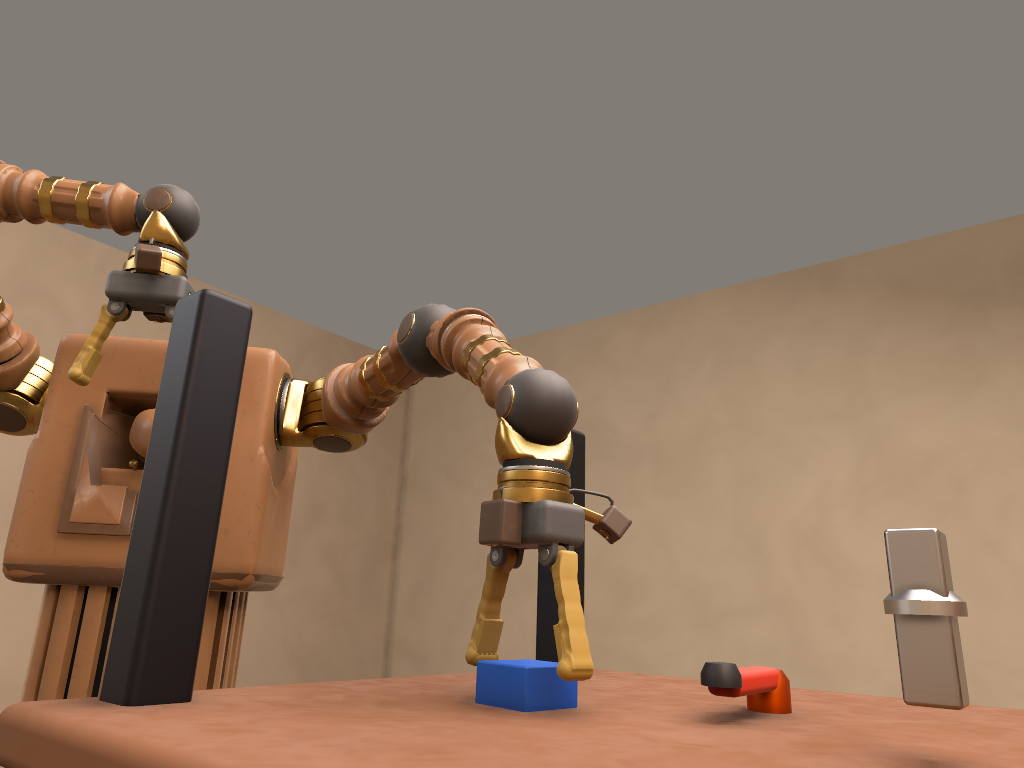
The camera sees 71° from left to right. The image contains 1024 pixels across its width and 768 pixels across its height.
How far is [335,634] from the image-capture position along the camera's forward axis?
439.1 centimetres

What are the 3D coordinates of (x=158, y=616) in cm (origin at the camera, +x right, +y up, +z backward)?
(-25.6, -16.8, -51.6)

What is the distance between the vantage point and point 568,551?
565mm

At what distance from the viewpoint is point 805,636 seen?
124.72 inches

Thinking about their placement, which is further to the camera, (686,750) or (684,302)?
(684,302)

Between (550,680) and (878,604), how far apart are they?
2.982 meters

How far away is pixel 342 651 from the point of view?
441.2 cm

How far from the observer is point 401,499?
4987 millimetres

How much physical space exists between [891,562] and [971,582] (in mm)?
2981

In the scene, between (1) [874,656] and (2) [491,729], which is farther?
(1) [874,656]

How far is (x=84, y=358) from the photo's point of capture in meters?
0.797

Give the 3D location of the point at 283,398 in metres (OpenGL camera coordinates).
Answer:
(-0.350, -0.022, -1.091)

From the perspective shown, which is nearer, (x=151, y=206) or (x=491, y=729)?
(x=491, y=729)

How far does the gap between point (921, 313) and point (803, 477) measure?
2.977ft

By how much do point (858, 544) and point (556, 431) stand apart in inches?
118.12

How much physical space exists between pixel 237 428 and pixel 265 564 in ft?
0.668

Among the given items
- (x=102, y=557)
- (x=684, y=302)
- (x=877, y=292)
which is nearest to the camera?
(x=102, y=557)

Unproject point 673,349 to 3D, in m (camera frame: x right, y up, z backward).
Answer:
(0.898, 0.192, -3.960)

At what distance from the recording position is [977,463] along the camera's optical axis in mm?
2938

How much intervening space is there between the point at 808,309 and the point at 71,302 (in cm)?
363.3

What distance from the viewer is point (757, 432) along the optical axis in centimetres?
354.3

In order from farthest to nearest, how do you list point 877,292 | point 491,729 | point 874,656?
point 877,292 → point 874,656 → point 491,729

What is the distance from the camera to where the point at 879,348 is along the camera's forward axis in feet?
10.800
